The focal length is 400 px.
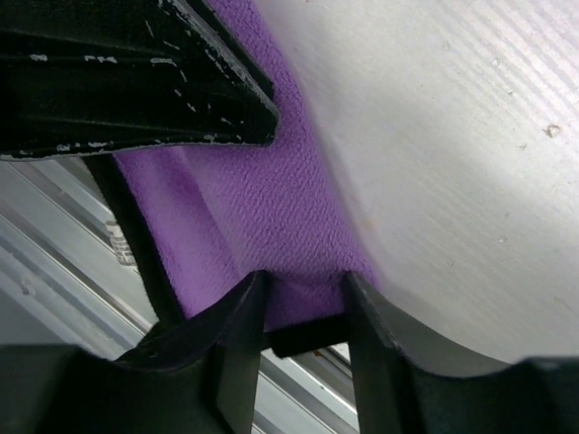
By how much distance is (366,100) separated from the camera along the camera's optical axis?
14.4cm

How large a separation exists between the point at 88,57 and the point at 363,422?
0.382ft

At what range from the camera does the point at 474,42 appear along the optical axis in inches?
5.06

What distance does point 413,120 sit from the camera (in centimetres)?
14.1

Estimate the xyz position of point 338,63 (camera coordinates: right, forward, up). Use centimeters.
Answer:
(1.8, 14.4, 5.5)

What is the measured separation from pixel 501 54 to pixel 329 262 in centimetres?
9.1

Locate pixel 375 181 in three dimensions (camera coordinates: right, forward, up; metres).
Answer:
(0.033, 0.151, 0.013)

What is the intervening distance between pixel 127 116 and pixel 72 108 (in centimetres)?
1.3

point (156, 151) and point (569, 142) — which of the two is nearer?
point (569, 142)

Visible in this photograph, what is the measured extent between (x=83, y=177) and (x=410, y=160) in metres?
0.149

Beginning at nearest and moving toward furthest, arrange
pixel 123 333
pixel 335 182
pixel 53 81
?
pixel 53 81
pixel 335 182
pixel 123 333

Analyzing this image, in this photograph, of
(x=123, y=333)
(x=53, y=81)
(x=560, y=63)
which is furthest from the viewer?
(x=123, y=333)

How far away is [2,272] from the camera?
22.0cm

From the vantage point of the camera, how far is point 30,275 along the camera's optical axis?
0.705 ft

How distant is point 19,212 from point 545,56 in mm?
240

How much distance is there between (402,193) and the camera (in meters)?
0.149

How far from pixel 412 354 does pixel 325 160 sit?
0.312 feet

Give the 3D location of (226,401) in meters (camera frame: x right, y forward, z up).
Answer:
(-0.014, 0.085, -0.040)

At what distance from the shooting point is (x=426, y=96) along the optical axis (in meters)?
0.137

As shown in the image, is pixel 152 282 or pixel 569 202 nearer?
pixel 569 202

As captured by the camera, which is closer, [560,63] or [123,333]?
[560,63]

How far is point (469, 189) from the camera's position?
14.1 cm

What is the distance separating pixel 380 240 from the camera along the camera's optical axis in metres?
0.156
